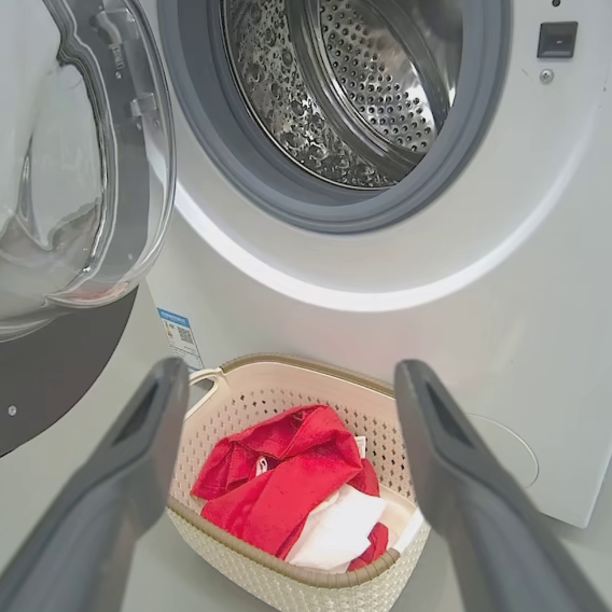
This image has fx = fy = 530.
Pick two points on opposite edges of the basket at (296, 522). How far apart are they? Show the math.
Physical size ≈ 25.5 cm
Endpoints: (280, 611), (326, 367)
Size in the image = √((326 − 280)² + (611 − 367)²) = 248 px
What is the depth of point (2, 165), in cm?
30.1
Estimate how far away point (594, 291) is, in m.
0.387
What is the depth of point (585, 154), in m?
0.341
